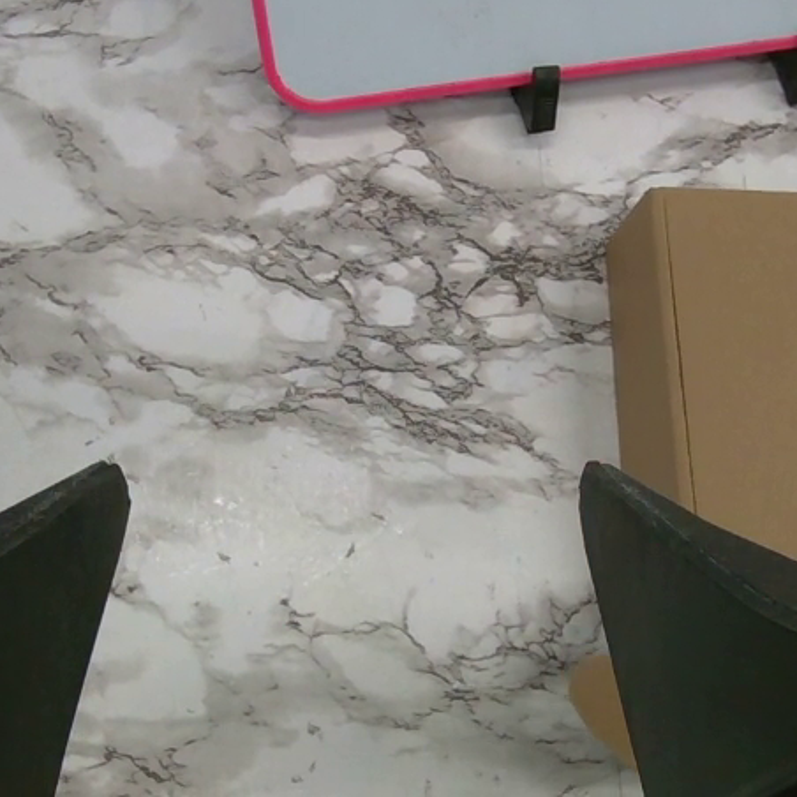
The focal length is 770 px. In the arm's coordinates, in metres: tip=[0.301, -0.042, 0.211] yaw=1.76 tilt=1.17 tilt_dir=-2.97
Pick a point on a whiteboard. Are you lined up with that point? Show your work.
Whiteboard: at (388, 25)
Going straight down, the gripper lands at: (338, 558)
Gap right in the picture ~ 0.018 m
Gap up in the picture ~ 0.237 m
Picture right, in the arm's axes = (cos(yaw), sin(yaw)) = (cos(1.76), sin(1.76)) = (-0.188, 0.982)
Picture up, in the arm's axes = (-sin(yaw), cos(yaw)) = (-0.982, -0.188)
Move = gap right * picture right + gap up * picture up = 0.018 * (-0.188, 0.982) + 0.237 * (-0.982, -0.188) = (-0.236, -0.027) m
New position = tip + move = (0.301, -0.042) + (-0.236, -0.027) = (0.065, -0.069) m
Distance to move = sqrt((-0.236)**2 + (-0.027)**2) = 0.238 m
Lined up (within 0.02 m)? 0.238 >= 0.02, so no
